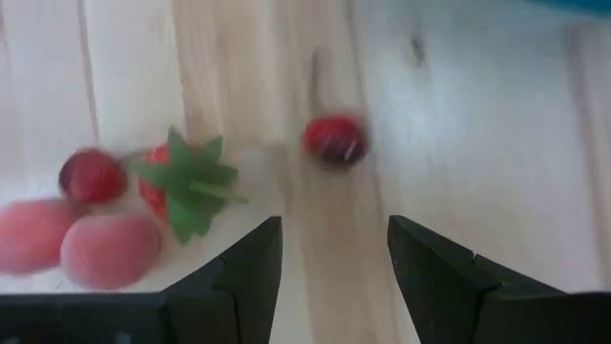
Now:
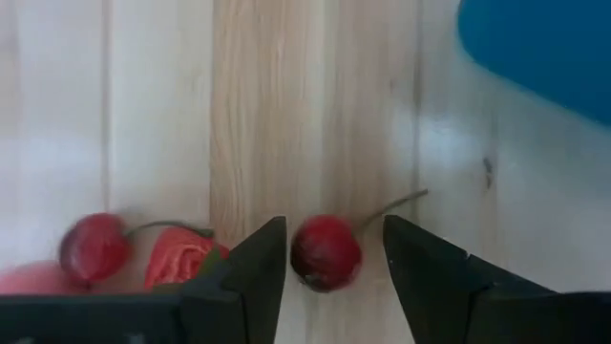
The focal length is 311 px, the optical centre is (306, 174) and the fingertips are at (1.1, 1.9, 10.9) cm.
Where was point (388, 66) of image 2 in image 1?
out of view
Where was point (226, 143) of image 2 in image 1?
[194, 73]
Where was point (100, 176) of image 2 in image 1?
[89, 116]
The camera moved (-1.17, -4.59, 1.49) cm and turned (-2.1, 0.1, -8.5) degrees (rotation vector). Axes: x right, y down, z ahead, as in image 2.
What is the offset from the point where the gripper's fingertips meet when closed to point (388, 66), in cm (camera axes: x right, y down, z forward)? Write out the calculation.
In image 1: out of view, so can't triangulate
Depth ≈ 11.1 cm
Right of the camera = (x − centre x) × depth ÷ focal length = (388 − 306) × 11.1 ÷ 311 = 2.9 cm
Down from the camera = (y − centre y) × depth ÷ focal length = (66 − 174) × 11.1 ÷ 311 = -3.9 cm
Offset = (right, down, depth) − fingertips = (2.9, -3.9, 11.1) − (1.1, 1.9, 10.9) = (1.8, -5.8, 0.2) cm
Is that point where the fingertips would close? no
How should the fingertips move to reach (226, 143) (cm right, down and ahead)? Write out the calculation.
In image 1: (194, 73)
Lens distortion: small
Without the rotation = (194, 73) rotated by (2.1, -0.1, 8.5) degrees = (209, 44)
Parallax in y = 44 − 143 = -99 px
Pixels from centre = 44 − 174 = -130 px
Depth = (focal length × move down − pixels from centre × move ahead) ÷ parallax = (311 × (-4.59) − (-130) × 1.49) ÷ (-99) = (-1427.49 − (-193.7)) ÷ (-99) = -1233.79 ÷ (-99) = 12.5 cm
Right of the camera = (x − centre x) × depth ÷ focal length = (226 − 306) × 12.5 ÷ 311 = -3.2 cm
Down from the camera = (y − centre y) × depth ÷ focal length = (143 − 174) × 12.5 ÷ 311 = -1.2 cm
Offset = (right, down, depth) − fingertips = (-3.2, -1.2, 12.5) − (1.1, 1.9, 10.9) = (-4.3, -3.1, 1.6) cm
Is that point where the fingertips would close? no
